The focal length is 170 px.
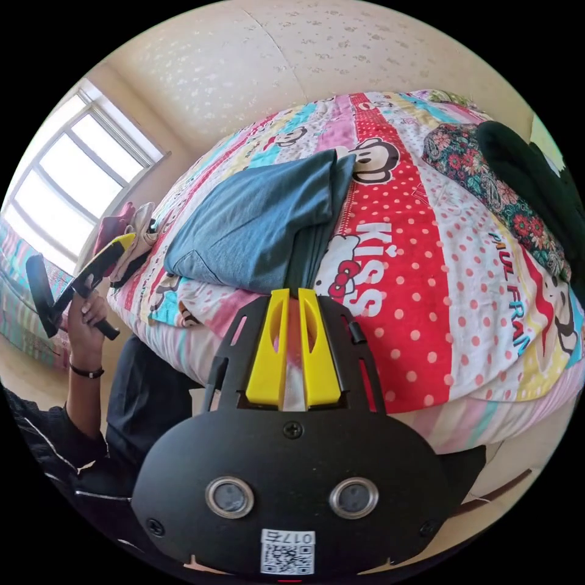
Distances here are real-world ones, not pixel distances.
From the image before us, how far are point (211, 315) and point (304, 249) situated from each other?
13.1 centimetres

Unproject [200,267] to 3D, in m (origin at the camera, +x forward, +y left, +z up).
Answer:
(0.217, 0.127, 0.043)

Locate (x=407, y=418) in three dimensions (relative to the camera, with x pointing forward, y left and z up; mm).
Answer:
(93, -89, -92)

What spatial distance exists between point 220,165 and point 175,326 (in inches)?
28.48

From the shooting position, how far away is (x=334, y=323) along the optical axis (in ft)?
0.297

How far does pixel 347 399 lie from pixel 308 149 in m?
0.539

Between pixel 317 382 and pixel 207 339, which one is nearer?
pixel 317 382

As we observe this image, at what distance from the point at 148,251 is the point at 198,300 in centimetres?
55.9

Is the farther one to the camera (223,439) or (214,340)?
(214,340)

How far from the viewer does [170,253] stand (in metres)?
0.276

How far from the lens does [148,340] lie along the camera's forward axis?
302 millimetres

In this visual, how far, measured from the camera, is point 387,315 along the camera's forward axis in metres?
0.126

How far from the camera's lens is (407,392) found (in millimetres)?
93

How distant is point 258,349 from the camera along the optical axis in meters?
0.078

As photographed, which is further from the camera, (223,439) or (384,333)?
(384,333)

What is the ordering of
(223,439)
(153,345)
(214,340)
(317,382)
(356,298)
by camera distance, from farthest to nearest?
(153,345)
(214,340)
(356,298)
(317,382)
(223,439)

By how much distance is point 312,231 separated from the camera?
0.192 meters

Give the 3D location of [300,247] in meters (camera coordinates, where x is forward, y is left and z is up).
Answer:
(0.188, -0.009, 0.057)

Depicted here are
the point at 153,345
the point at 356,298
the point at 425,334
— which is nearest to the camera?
the point at 425,334

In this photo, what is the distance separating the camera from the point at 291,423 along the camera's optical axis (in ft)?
0.154

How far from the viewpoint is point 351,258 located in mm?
162

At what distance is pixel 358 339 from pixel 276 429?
2.21 inches

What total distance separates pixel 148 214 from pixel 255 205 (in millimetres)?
693
